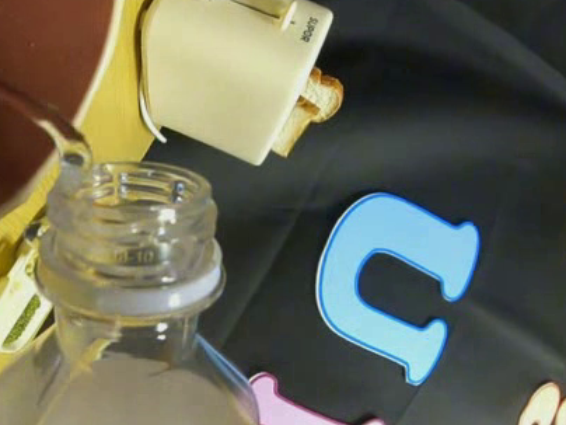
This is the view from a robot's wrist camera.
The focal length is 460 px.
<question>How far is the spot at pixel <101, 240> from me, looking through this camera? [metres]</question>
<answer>0.071 m</answer>
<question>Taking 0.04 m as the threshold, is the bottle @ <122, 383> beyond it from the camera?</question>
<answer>yes</answer>
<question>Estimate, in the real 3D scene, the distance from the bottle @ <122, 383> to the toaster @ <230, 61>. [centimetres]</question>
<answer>36.2 cm</answer>
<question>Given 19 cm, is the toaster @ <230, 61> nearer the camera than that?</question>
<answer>no</answer>
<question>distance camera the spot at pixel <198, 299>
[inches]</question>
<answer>3.1 in</answer>
